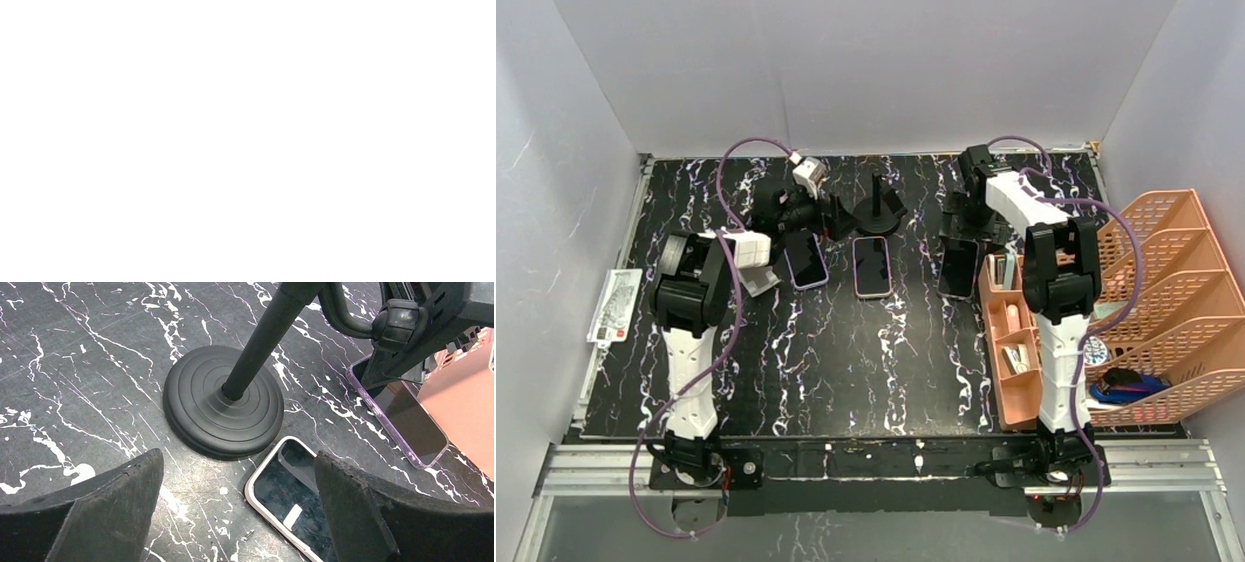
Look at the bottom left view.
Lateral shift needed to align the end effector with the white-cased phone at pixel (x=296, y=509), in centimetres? 4.7 right
